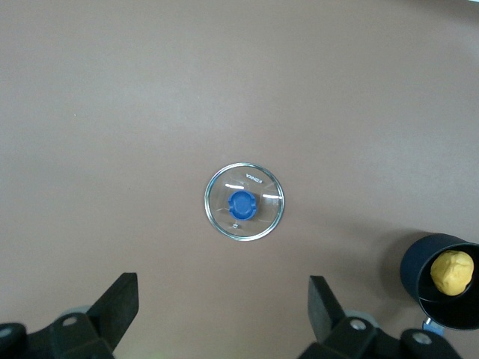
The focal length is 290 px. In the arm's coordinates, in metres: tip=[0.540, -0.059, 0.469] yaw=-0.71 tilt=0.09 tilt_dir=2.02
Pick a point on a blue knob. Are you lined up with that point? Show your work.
Blue knob: pixel (242, 201)
Where the gripper would land: (253, 202)
Error right in the image: about -0.023 m
Error up in the image: about 0.002 m
Image right, in the arm's axes = (cos(yaw), sin(yaw)) = (cos(-0.71), sin(-0.71)) = (0.758, -0.652)
Image up, in the arm's axes = (-sin(yaw), cos(yaw)) = (0.652, 0.758)
Move = error right * image right + error up * image up = -0.023 * (0.758, -0.652) + 0.002 * (0.652, 0.758) = (-0.016, 0.017) m
New position = tip + move = (0.540, -0.059) + (-0.016, 0.017) = (0.524, -0.042) m
Distance to move = sqrt((-0.016)^2 + 0.017^2) = 0.023 m
Lined up (within 0.02 m)? 0.023 >= 0.02, so no
